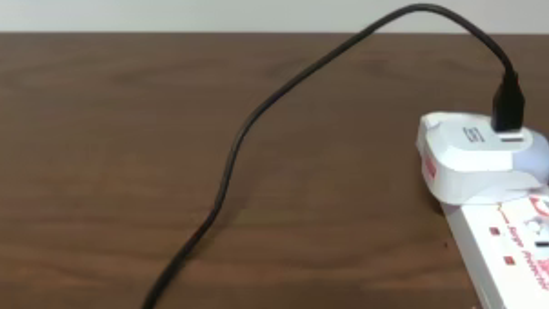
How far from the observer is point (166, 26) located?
61.3 cm

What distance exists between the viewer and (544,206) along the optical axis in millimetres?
341

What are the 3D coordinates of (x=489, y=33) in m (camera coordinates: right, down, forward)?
(0.227, -0.128, 0.620)

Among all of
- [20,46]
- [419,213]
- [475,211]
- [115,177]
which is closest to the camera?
[475,211]

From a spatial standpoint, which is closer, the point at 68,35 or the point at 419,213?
the point at 419,213

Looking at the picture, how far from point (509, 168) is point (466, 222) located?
0.039 meters

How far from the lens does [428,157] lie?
353 mm

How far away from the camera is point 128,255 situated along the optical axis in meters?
0.345

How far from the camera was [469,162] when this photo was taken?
13.14 inches

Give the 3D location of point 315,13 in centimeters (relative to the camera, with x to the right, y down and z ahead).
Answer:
(4.2, -14.6, 60.7)

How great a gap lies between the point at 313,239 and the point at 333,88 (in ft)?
0.643

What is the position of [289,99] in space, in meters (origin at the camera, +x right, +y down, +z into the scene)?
(0.013, -0.047, 0.500)

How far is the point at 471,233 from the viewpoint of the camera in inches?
12.88

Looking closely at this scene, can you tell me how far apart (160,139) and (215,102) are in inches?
2.64

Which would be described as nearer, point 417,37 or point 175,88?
point 175,88

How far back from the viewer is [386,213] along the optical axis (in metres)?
0.378

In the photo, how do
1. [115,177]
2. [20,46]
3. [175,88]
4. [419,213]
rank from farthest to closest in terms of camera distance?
[20,46], [175,88], [115,177], [419,213]

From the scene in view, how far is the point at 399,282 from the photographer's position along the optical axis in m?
0.329

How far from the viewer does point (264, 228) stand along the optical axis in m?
0.366

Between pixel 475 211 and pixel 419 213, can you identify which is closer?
pixel 475 211

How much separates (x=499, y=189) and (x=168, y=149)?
229 mm

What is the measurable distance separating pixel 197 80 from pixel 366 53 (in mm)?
170

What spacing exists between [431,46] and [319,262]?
1.075 ft
